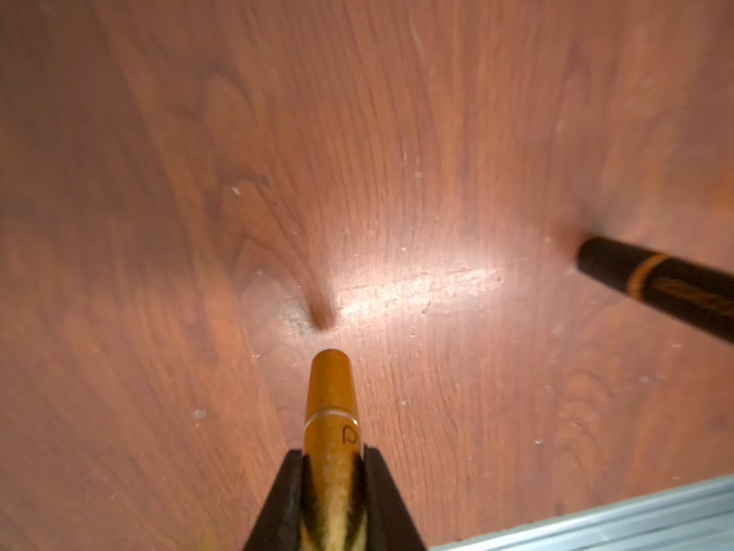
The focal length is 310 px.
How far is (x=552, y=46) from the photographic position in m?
0.128

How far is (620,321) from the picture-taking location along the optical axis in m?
0.188

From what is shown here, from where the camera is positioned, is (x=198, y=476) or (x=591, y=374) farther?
(x=591, y=374)

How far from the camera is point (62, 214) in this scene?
112 millimetres

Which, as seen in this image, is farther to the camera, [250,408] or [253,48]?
[250,408]

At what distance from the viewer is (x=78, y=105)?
0.102 meters

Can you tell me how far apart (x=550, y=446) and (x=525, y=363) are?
0.076 metres

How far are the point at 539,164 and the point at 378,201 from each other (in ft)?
0.237

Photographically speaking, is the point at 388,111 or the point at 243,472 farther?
the point at 243,472

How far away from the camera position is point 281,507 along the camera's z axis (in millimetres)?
66

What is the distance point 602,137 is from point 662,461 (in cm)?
23.9

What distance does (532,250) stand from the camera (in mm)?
159

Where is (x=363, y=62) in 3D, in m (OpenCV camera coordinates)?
(-0.002, -0.073, 0.116)

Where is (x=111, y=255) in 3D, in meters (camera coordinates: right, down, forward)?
(-0.109, -0.008, 0.121)

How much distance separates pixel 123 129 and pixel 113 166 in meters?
0.014

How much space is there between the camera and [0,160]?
0.102m

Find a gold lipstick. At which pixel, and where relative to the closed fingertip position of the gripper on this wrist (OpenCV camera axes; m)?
(333,409), offset (-0.001, -0.014, 0.001)

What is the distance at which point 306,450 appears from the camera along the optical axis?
8.5cm
